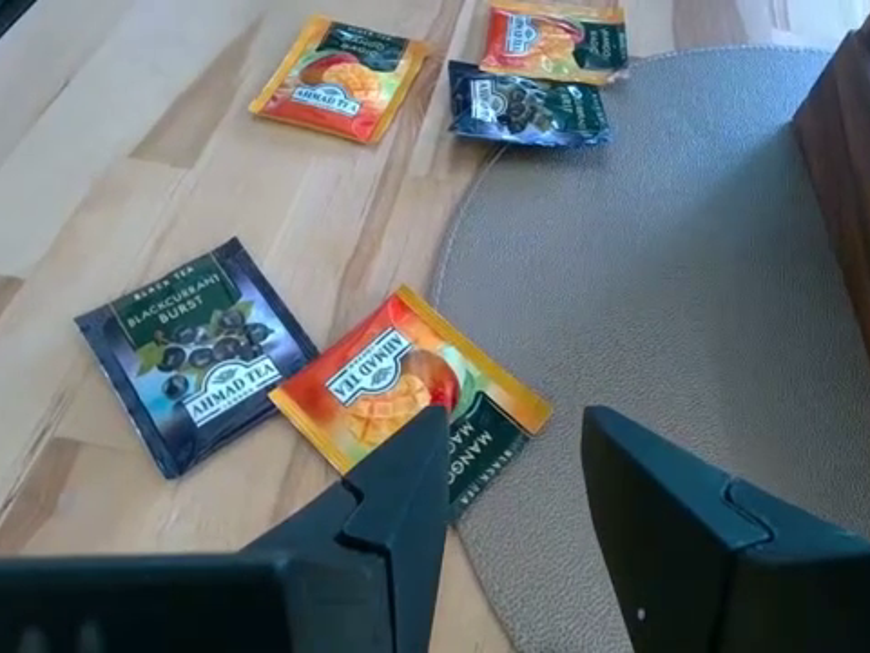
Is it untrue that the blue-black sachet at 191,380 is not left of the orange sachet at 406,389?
yes
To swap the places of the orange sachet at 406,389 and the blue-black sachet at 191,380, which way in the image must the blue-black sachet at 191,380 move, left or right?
right
